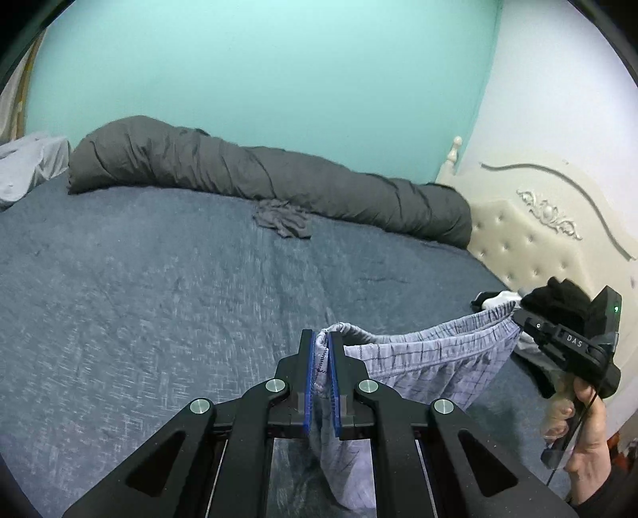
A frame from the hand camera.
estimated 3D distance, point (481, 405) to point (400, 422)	458 mm
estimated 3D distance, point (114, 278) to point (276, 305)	302 mm
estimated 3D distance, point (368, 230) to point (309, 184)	270 mm
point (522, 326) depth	218 mm
